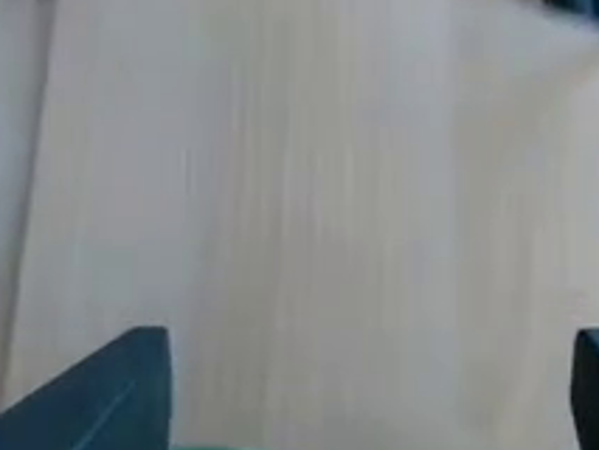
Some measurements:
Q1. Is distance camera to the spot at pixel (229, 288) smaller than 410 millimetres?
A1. Yes

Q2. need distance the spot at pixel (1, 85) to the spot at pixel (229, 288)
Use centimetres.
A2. About 10.2 centimetres.

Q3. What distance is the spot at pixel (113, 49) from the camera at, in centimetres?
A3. Close to 25.2 centimetres.

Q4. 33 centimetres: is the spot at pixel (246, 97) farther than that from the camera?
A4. No

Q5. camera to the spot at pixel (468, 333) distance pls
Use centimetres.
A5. Looks like 27.1 centimetres.

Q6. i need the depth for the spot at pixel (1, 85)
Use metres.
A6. The camera is 0.282 metres from the spot at pixel (1, 85).

